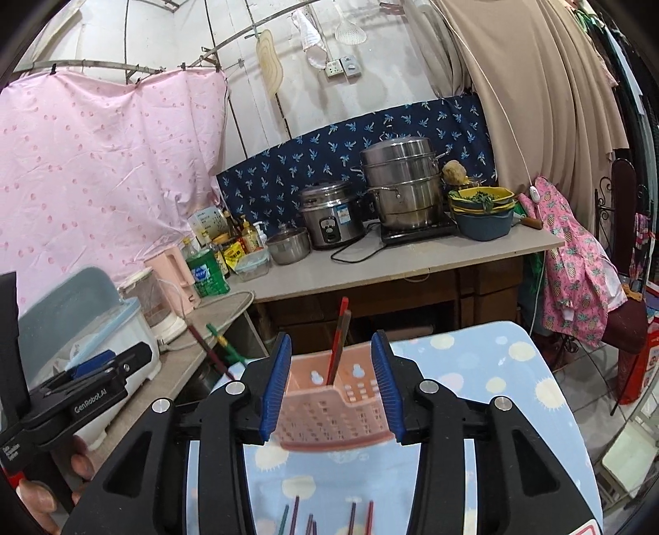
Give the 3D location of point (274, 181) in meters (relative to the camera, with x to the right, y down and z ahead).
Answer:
(-0.296, -0.497, 1.250)

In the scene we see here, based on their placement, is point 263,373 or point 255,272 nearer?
point 263,373

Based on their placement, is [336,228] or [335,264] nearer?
[335,264]

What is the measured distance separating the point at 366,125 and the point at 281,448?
123.0 cm

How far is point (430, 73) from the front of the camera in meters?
0.915

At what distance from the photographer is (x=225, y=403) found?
68 mm

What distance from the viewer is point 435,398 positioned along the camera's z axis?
70 millimetres

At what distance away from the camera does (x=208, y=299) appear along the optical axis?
880 mm

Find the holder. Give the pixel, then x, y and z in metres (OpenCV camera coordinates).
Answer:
[330, 408], at (-0.001, 0.157, 0.277)

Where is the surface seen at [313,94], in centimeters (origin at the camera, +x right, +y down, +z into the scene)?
(-9.3, -95.9, 109.7)

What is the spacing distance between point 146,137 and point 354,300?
1.163 m

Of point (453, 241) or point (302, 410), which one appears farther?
point (453, 241)

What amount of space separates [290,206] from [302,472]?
123.0 centimetres

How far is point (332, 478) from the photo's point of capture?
27.1cm

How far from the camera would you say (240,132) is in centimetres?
123.6

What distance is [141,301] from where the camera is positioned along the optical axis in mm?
615

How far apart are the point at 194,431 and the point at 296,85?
1489 millimetres

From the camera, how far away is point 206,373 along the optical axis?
2.272 ft
